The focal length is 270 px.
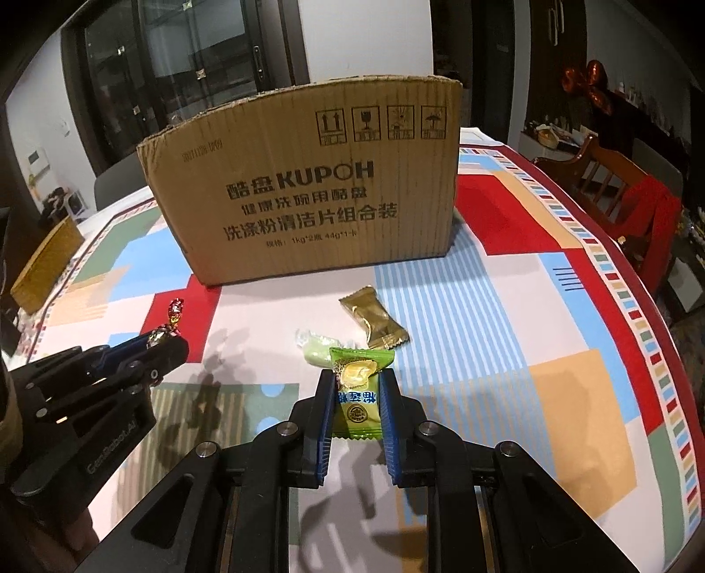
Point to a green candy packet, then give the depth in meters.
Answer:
[357, 405], 0.109 meters

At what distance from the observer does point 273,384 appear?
0.17 metres

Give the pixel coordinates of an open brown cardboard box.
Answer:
[308,198]

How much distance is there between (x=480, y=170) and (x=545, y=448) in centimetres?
38.7

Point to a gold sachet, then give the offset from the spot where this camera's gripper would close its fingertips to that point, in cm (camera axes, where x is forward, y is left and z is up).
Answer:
(375, 321), offset (5.7, -1.2, 2.4)

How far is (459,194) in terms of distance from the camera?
1.006 ft

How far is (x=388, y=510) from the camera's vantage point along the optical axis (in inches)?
4.60

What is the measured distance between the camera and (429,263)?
0.23 metres

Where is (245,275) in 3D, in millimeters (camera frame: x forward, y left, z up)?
(227, 99, 25)

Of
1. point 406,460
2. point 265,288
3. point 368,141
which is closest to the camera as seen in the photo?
point 406,460

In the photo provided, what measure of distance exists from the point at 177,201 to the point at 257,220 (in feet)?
0.22

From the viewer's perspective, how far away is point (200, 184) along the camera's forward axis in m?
0.15

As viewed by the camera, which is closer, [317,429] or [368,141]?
[317,429]

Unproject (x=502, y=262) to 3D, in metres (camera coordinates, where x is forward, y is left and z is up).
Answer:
(0.224, -0.135, 0.038)

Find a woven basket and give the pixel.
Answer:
[44, 264]

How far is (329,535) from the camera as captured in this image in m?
0.11

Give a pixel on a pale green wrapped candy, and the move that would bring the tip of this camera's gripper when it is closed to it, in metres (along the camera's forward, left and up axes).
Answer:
(317, 350), offset (0.047, 0.027, 0.006)

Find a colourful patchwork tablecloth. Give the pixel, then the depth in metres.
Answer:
[528, 287], 0.204 metres

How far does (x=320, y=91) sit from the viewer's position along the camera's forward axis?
120 mm

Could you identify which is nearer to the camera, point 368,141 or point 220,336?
point 368,141

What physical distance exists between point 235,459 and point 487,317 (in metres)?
0.19

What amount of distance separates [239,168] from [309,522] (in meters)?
0.22

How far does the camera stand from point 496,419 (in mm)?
142
